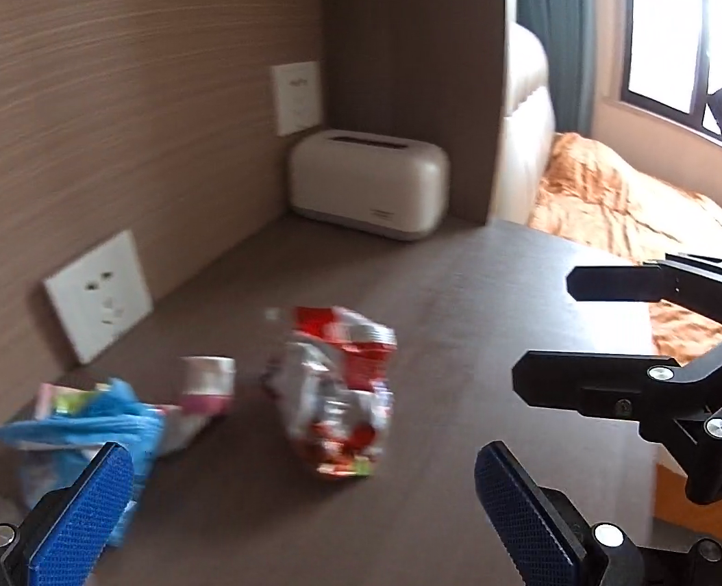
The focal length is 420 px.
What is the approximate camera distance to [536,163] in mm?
1105

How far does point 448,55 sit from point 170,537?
0.509 m

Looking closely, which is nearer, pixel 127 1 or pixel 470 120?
pixel 127 1

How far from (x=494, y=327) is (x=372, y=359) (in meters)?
0.148

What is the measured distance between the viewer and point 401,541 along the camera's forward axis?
7.71 inches

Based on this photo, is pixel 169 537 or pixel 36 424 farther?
pixel 169 537

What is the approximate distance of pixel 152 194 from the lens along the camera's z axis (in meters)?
0.321

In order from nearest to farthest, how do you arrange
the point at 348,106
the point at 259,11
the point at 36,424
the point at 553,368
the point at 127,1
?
the point at 553,368, the point at 36,424, the point at 127,1, the point at 259,11, the point at 348,106

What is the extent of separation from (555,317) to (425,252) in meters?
0.152

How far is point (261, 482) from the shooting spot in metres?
0.221

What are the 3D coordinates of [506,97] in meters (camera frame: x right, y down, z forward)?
(0.168, -0.219, 0.417)

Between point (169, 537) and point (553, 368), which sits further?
point (169, 537)

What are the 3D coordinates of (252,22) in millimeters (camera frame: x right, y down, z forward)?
(-98, -278, 355)

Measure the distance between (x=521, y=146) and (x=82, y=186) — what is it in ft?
2.856

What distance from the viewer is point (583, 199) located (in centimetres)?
135.0

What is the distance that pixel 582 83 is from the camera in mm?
1855

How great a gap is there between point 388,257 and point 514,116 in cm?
65.4

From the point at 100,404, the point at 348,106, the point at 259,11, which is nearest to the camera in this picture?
the point at 100,404

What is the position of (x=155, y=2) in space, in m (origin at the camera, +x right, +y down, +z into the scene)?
(-0.152, -0.242, 0.251)

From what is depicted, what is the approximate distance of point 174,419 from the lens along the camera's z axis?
8.95 inches

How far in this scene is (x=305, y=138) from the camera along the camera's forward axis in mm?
470

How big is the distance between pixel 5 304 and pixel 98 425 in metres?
0.145

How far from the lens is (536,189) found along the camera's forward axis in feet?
3.617
